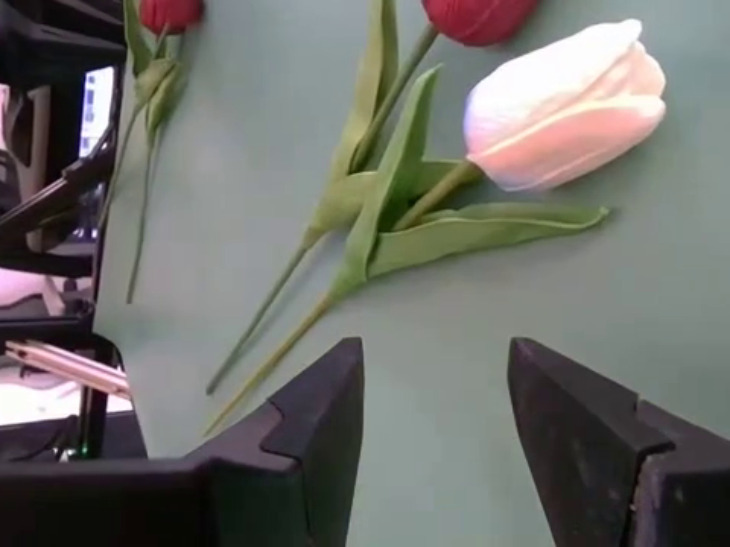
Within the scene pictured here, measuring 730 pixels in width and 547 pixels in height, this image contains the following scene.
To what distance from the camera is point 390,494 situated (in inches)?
7.63

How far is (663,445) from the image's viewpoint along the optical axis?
0.059 m

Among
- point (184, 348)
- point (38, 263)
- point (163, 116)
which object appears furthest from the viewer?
point (38, 263)

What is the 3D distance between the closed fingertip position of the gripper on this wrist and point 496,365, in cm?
5.2

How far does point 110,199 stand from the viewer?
57.5cm

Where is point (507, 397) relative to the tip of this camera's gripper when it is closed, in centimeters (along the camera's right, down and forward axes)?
(2.6, 2.0, 4.2)

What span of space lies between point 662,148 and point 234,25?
0.297 metres

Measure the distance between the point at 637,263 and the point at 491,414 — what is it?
2.57 inches

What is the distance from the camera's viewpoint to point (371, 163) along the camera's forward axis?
0.196 metres

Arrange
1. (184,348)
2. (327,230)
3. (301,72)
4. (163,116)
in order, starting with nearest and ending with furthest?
(327,230) < (301,72) < (184,348) < (163,116)

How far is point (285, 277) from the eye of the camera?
0.261 metres

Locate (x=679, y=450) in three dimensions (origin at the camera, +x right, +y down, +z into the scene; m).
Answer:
(0.039, 0.022, 0.058)

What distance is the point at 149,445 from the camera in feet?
1.603

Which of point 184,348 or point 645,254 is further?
point 184,348

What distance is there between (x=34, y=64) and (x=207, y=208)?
0.148 meters

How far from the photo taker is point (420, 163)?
164 millimetres

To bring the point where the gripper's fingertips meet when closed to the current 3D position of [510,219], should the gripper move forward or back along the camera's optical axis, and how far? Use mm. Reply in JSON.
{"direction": "forward", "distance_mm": 30}

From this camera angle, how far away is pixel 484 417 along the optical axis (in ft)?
0.515

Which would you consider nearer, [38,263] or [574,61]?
[574,61]

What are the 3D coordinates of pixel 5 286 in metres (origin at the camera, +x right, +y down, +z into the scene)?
(-2.191, 0.079, 3.157)

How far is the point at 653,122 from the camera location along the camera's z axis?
10.5cm

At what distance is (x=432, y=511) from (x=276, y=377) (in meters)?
0.128

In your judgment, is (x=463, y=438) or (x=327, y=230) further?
(x=327, y=230)

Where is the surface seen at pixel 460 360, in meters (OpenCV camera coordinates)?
(0.033, 0.030, 0.166)

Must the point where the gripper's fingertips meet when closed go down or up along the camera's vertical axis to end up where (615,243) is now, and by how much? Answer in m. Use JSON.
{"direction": "up", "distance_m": 0.026}

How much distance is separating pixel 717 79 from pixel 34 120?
1012 mm

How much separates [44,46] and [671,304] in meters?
0.406
